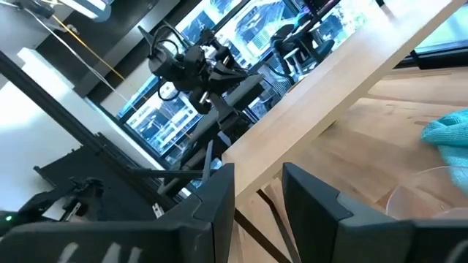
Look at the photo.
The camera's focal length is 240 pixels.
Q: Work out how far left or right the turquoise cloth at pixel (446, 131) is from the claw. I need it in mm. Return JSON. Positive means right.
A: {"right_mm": 234}
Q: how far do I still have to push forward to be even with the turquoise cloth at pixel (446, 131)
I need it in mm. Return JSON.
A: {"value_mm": 164}
